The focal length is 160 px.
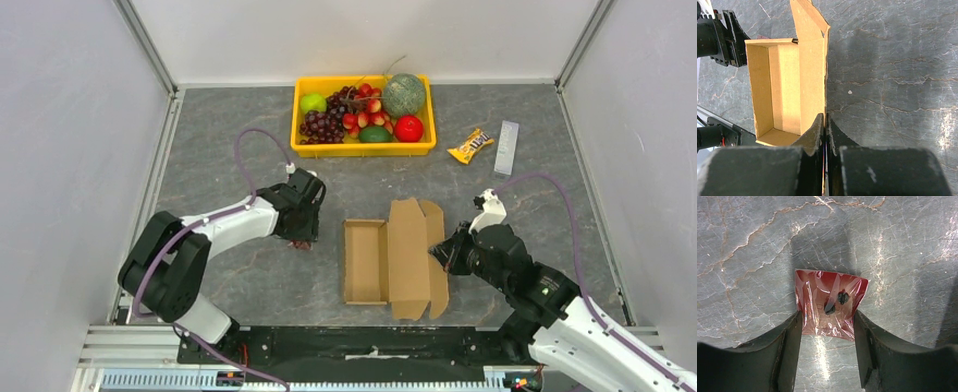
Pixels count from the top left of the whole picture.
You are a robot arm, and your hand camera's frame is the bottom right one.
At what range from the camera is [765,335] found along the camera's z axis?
0.296ft

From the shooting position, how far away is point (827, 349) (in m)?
0.173

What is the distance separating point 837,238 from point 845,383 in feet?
0.570

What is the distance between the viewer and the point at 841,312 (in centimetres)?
14.8

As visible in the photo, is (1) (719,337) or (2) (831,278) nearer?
(2) (831,278)

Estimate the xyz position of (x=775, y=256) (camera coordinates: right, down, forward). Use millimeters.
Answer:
(-44, -30, 127)

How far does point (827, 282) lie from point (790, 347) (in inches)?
2.34

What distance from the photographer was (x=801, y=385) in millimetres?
202

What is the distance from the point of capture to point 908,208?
0.112m

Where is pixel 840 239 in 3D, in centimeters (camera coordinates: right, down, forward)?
(0.8, -4.1, 12.1)

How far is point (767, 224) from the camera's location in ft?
0.382

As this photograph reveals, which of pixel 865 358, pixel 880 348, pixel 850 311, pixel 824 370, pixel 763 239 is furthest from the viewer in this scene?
pixel 824 370

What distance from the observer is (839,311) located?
148 mm

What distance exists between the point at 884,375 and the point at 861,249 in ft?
0.297

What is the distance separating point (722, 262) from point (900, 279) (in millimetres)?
149

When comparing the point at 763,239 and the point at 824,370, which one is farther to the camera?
the point at 824,370

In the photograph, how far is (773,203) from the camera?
11.0 cm
